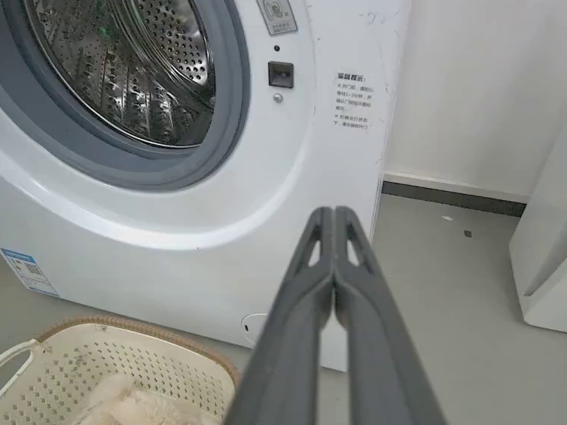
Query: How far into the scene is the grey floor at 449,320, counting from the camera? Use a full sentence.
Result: Looking through the camera, the grey floor at 449,320 is about 26.2 in away.
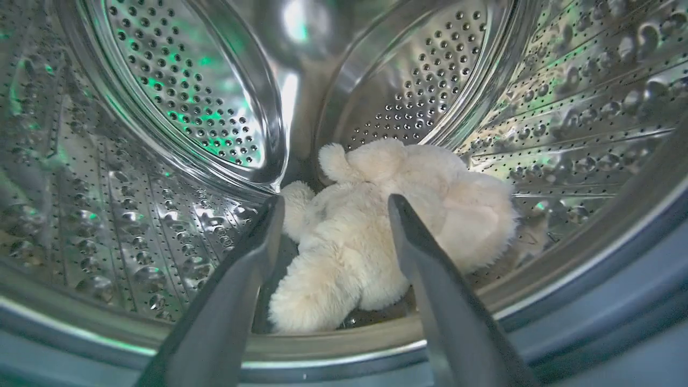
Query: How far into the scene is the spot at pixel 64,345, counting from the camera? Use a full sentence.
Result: Looking through the camera, the spot at pixel 64,345 is about 4.4 in away.
